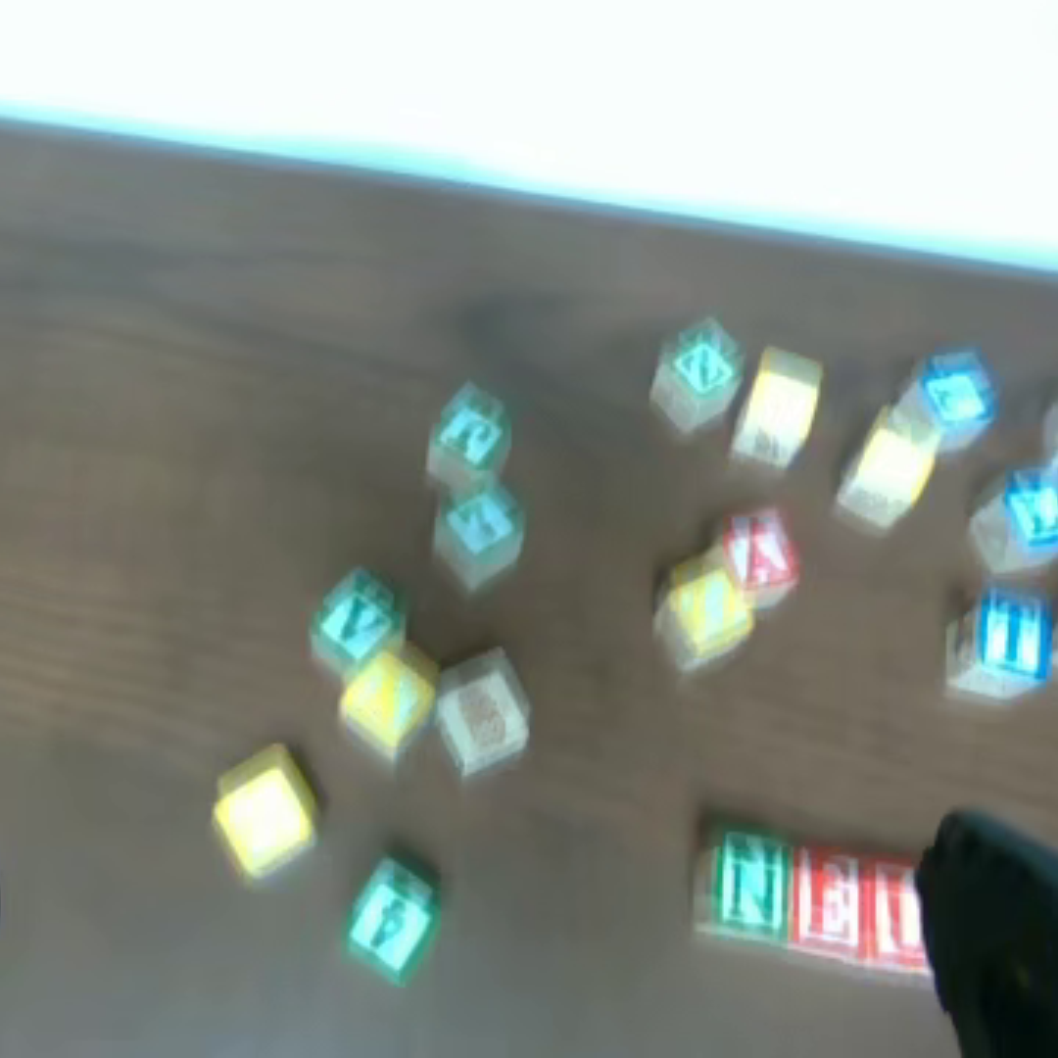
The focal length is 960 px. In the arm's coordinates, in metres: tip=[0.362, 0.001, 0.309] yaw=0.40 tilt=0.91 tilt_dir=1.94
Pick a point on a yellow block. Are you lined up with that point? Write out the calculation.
Yellow block: at (392, 689)
Spot straight below the gripper: (400, 963)
Offset right in the image ≈ -0.007 m
Offset up in the image ≈ 0.103 m
Image right, in the arm's axes = (cos(yaw), sin(yaw)) = (cos(0.40), sin(0.40)) = (0.921, 0.389)
Image up, in the arm's axes = (-sin(yaw), cos(yaw)) = (-0.389, 0.921)
Move = offset right * image right + offset up * image up = -0.007 * (0.921, 0.389) + 0.103 * (-0.389, 0.921) = (-0.047, 0.092) m
Goal = tip + move = (0.362, 0.001) + (-0.047, 0.092) = (0.315, 0.093) m
Length of the move = sqrt((-0.047)^2 + 0.092^2) = 0.103 m
Lined up (within 0.02 m)? 0.103 >= 0.02, so no
